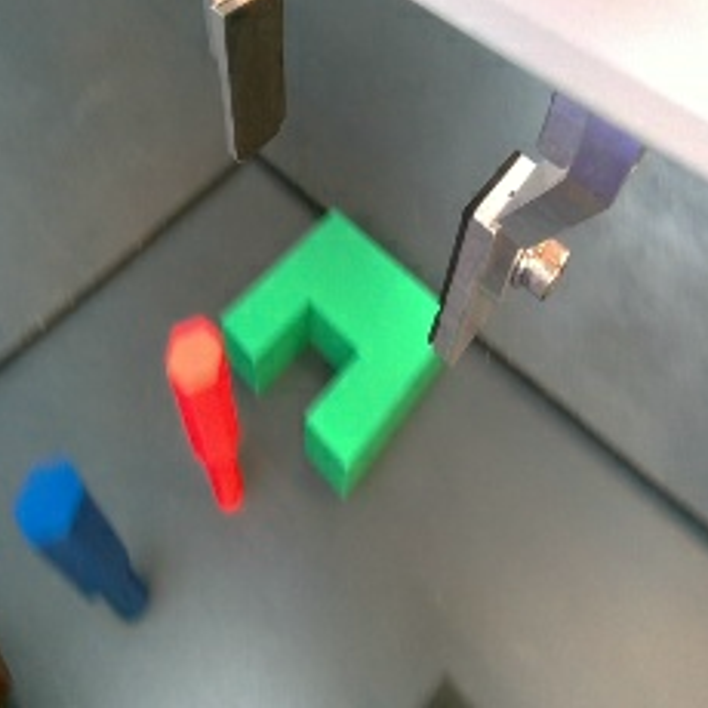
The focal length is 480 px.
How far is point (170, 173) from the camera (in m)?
0.354
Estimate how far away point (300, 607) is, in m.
0.238
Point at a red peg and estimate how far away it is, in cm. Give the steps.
Pixel: (198, 374)
Edge pixels: (184, 421), (235, 410)
Size in the image = sqrt((235 - 184)^2 + (421 - 410)^2) = 52 px
True size: about 2.1 cm
Distance from the camera = focal length * true size / size in the image = 480 * 2.1 / 52 = 19.4 cm
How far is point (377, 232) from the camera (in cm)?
34.3
